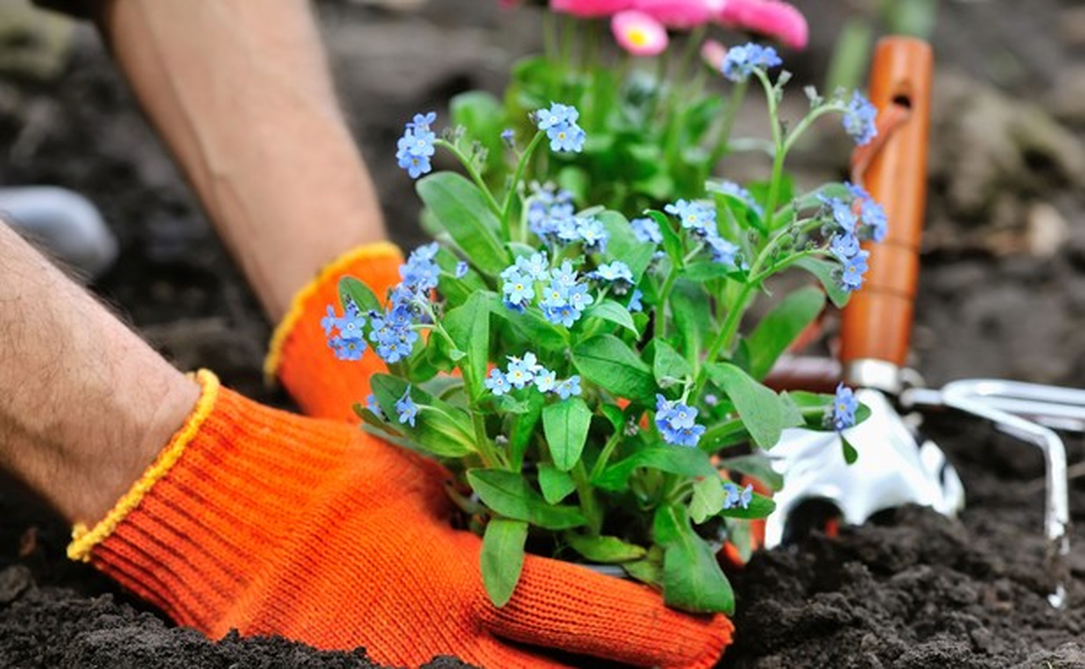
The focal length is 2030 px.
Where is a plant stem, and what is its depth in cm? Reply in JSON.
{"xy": [514, 184], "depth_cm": 76.1}
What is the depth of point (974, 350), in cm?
126.1
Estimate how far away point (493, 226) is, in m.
0.799
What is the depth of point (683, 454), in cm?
75.2
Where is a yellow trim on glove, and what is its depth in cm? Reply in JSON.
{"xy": [149, 475], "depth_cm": 77.2}
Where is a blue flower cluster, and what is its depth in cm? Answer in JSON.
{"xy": [853, 232], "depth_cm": 75.7}
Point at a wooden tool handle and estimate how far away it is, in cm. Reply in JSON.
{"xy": [900, 207], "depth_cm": 95.6}
